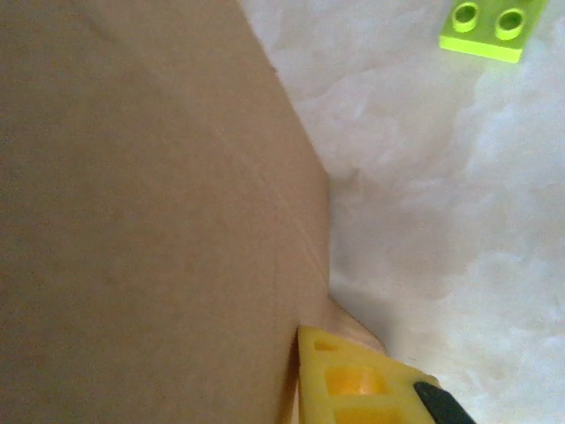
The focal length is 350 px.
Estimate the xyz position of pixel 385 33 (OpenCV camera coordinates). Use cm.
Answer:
(4.8, -8.5, 16.1)

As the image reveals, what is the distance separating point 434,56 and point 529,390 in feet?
0.451

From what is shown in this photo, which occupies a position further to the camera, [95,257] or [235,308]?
[235,308]

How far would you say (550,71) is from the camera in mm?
131

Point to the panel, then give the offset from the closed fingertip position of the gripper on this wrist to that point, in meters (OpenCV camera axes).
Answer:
[132,221], offset (-0.021, -0.035, -0.045)

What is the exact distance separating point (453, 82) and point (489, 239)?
0.067 metres

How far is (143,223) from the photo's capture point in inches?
1.95

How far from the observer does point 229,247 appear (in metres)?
0.070

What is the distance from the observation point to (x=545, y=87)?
0.430 feet

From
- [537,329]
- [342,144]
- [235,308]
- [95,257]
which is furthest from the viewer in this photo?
[342,144]

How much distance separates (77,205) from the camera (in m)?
0.041

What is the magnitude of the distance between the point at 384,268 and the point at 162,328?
0.120 m

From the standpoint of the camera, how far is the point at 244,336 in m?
0.069

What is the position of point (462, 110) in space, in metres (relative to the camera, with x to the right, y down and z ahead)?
(0.075, -0.044, 0.143)

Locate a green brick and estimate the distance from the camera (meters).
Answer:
(484, 26), 0.133 meters

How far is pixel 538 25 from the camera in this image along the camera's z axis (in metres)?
0.134

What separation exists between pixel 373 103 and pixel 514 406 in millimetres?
134

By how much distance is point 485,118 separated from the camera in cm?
13.9

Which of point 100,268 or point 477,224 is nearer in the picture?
point 100,268
